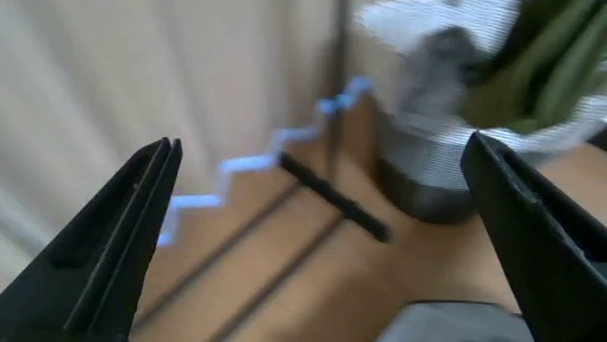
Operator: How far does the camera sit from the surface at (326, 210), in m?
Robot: 1.054 m
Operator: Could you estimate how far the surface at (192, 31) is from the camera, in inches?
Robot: 29.8 in
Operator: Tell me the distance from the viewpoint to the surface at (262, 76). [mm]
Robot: 930 mm
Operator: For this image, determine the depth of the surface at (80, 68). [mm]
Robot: 626 mm
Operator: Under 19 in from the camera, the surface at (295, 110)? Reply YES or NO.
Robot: NO
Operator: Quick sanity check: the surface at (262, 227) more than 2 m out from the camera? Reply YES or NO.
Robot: NO
